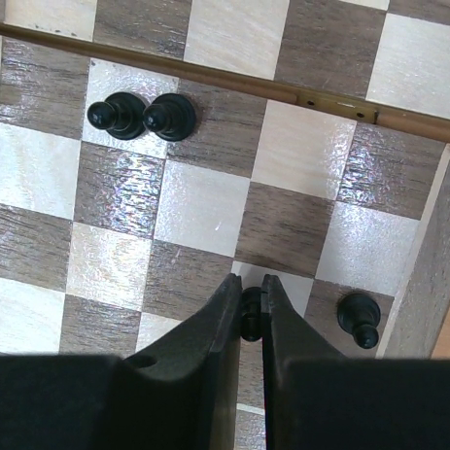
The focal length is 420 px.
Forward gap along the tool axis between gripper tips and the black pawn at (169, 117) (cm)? Approximately 2.7 centimeters
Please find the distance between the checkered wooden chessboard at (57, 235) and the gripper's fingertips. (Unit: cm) Approximately 7.6 centimeters
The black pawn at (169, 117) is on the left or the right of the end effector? Left
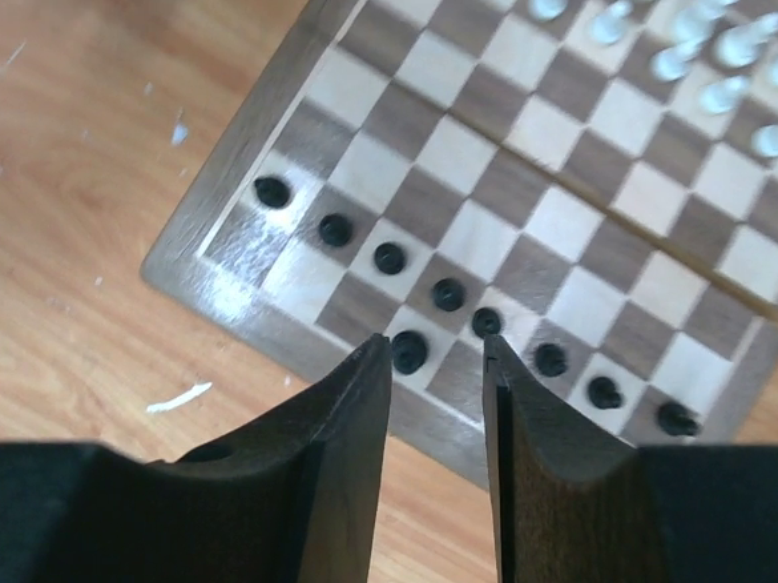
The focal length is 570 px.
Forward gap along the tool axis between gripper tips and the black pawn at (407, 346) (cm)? Approximately 6.6 centimeters
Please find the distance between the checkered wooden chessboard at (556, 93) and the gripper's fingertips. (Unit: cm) Approximately 17.8 centimeters
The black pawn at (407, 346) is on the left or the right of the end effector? Left
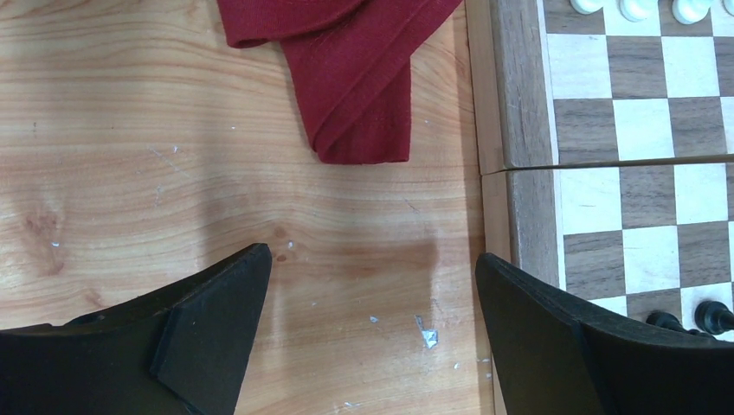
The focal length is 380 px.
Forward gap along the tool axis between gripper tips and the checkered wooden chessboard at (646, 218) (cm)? Approximately 2.7 centimeters
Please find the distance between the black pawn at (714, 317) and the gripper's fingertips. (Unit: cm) Approximately 16.3 centimeters
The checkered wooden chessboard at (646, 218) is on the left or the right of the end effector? Right
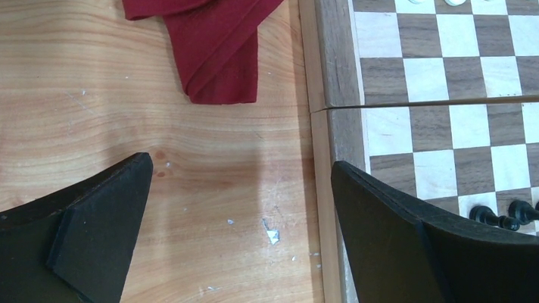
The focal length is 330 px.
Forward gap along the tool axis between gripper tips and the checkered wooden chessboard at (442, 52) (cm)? Approximately 9.3 centimeters
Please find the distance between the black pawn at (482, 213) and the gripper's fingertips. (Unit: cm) Approximately 16.5 centimeters
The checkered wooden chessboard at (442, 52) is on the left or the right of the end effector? Right
